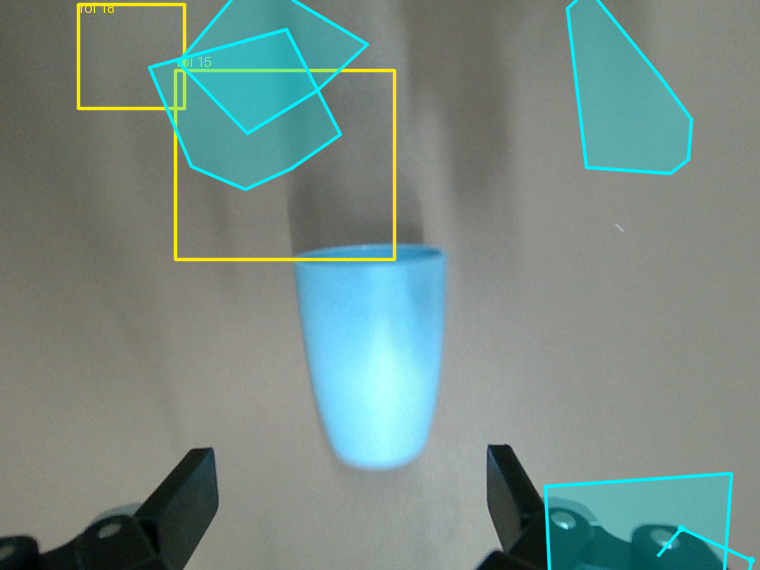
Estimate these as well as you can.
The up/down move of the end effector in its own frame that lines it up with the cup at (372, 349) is 0.023 m up.
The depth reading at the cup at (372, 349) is 0.219 m.
